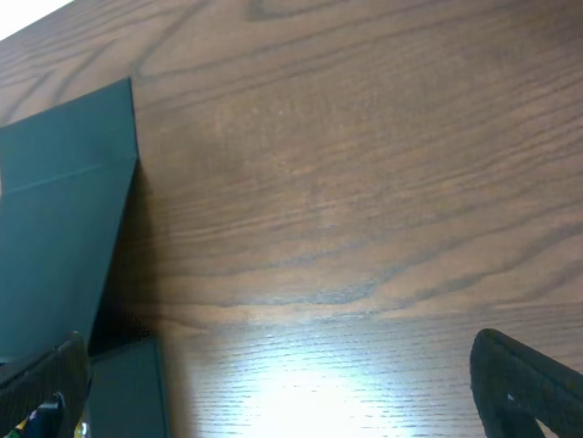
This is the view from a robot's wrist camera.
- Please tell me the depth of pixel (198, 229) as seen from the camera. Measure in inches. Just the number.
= 13.3
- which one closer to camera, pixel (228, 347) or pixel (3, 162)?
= pixel (228, 347)
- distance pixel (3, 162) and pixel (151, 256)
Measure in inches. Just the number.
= 9.4
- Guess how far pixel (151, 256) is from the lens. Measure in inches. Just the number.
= 14.0
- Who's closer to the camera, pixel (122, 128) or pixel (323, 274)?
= pixel (323, 274)
